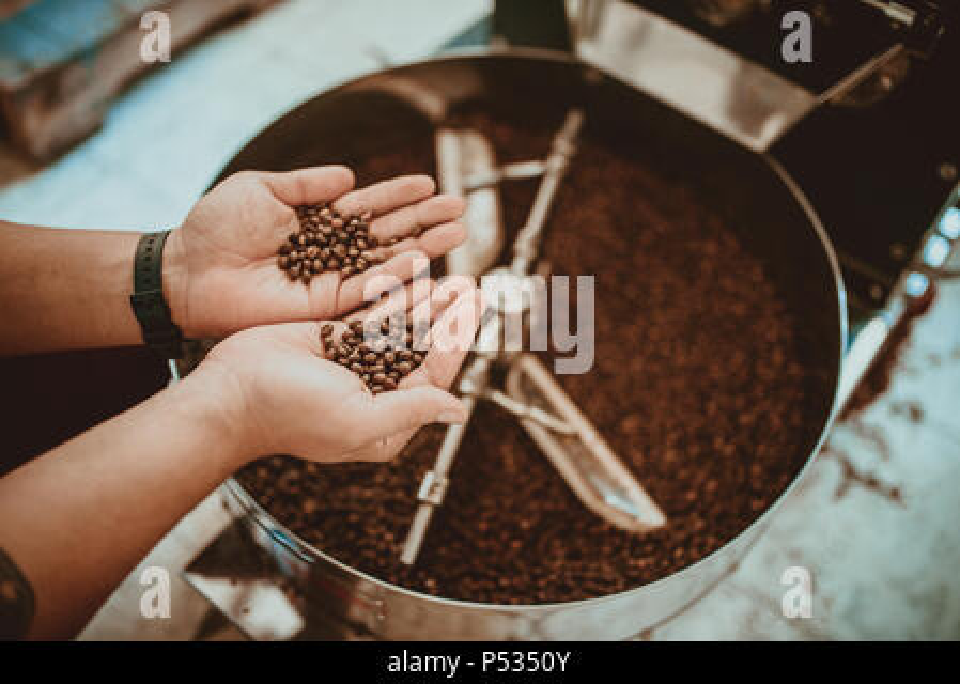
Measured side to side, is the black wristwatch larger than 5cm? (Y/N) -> N
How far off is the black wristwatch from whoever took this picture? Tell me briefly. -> Around 58.2cm.
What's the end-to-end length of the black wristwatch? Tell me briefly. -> Estimated 7.8cm.
